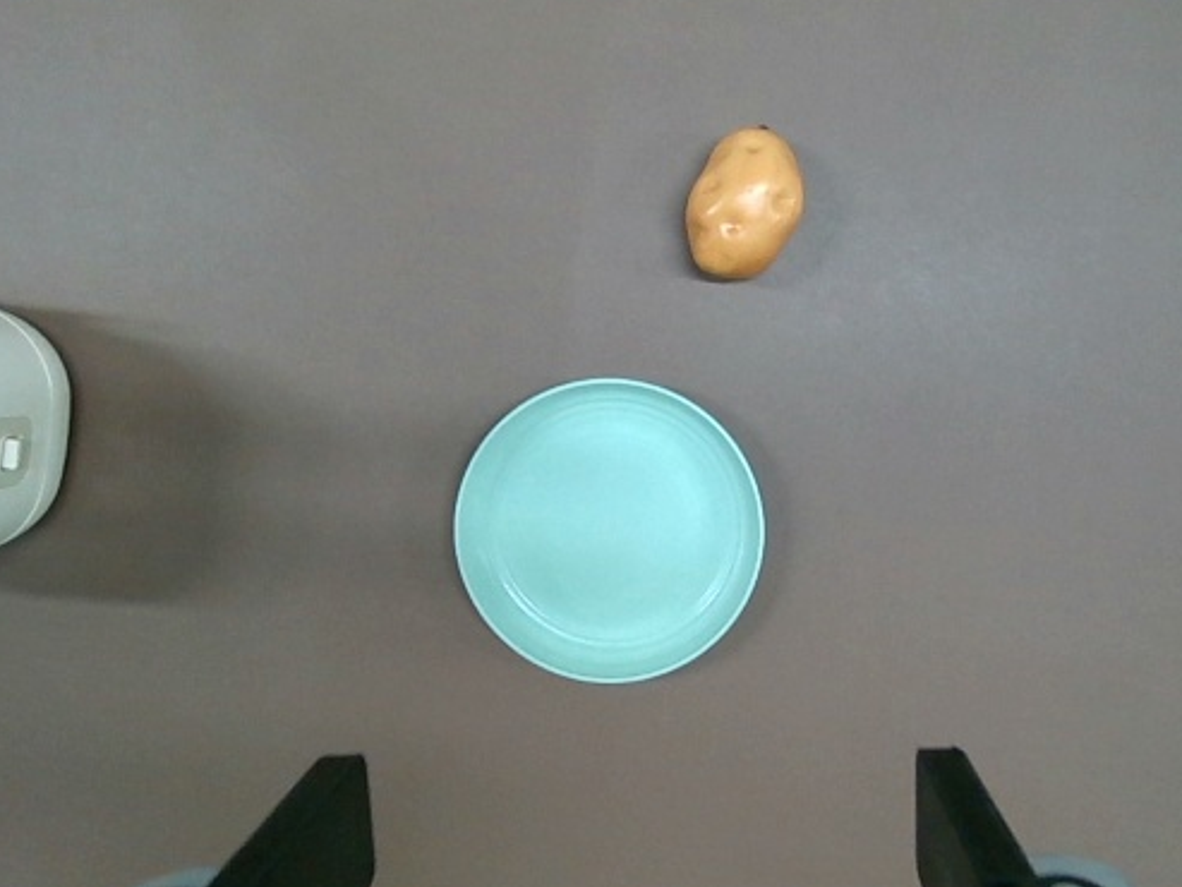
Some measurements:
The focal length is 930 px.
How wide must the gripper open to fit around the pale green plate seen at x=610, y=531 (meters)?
0.200 meters
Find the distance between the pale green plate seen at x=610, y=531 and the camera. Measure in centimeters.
60.7 centimeters
